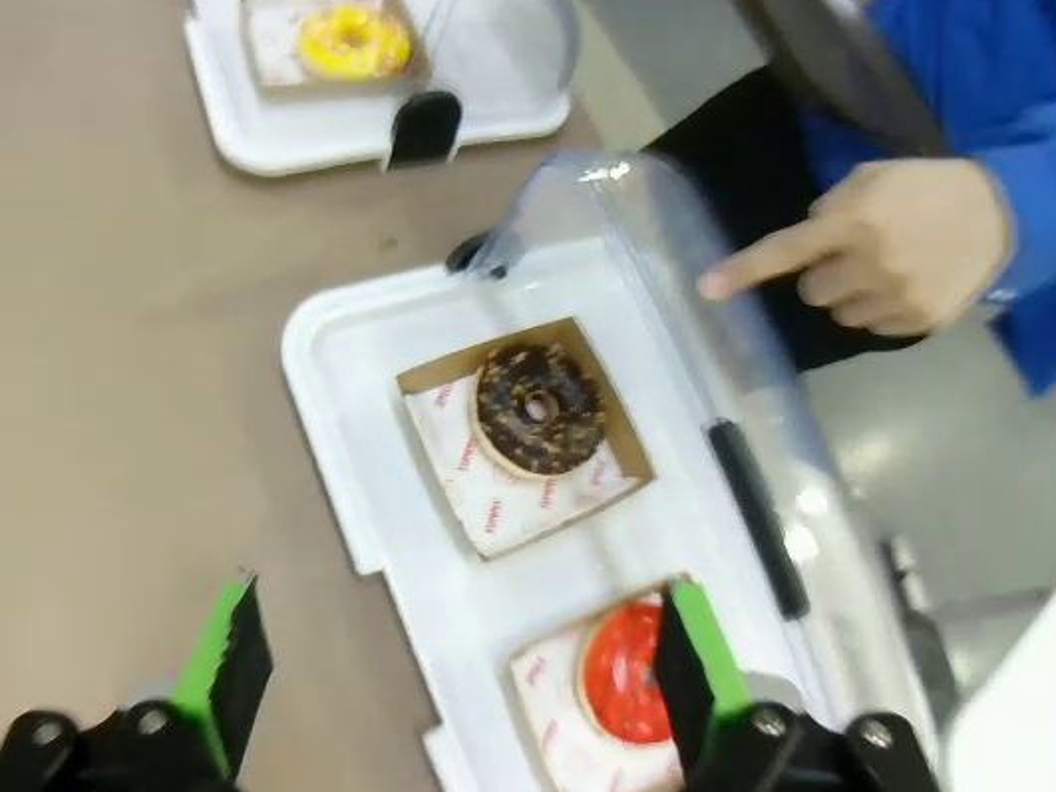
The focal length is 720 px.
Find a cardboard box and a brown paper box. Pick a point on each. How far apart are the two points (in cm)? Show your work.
Cardboard box: at (506, 512), depth ≈ 46.6 cm
Brown paper box: at (561, 333), depth ≈ 50.1 cm
Gap in the image plane ≈ 12.7 cm
Depth gap = 50.1 - 46.6 = 3.5 cm
Distance = √(gap in the image plane² + depth gap²) = √(12.7² + 3.5²) = 13.2 cm
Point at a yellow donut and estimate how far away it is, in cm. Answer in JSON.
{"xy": [351, 44], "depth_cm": 54.7}
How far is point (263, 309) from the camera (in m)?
0.48
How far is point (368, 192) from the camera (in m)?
0.53
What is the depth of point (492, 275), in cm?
48.8
